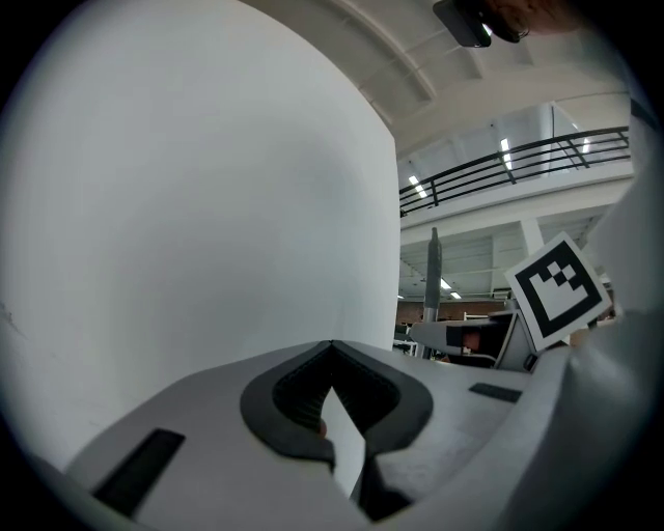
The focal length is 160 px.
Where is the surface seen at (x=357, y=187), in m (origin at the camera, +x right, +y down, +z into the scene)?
(0.064, -0.198, 0.364)

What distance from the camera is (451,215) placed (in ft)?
6.245

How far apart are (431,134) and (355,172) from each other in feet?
13.802

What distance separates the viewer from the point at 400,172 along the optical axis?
5.324 meters

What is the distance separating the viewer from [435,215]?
6.787 ft

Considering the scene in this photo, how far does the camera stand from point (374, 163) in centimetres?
44.2

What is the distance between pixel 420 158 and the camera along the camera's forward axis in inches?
177.70

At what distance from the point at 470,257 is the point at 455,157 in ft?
12.874

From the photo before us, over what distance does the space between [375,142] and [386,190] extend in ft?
0.699

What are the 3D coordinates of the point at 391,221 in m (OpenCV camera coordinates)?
(0.185, -0.139, 0.455)

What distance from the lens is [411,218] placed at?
2.387 m

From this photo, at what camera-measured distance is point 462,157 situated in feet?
12.225

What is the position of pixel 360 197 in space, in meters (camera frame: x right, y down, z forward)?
(0.071, -0.171, 0.365)

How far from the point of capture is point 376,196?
0.415m

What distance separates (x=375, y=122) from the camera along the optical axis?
1.741 ft
